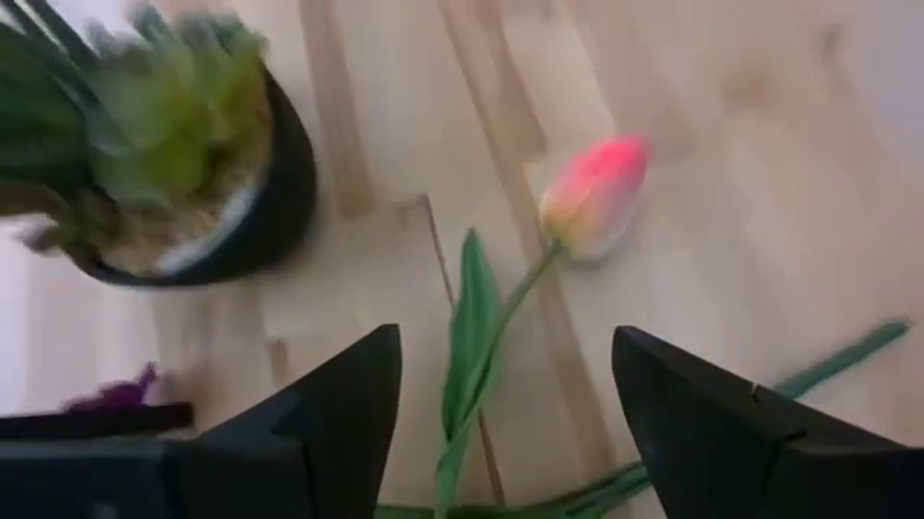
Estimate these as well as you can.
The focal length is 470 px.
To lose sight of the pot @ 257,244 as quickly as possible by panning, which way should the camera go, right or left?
right
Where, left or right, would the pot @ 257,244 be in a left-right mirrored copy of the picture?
right
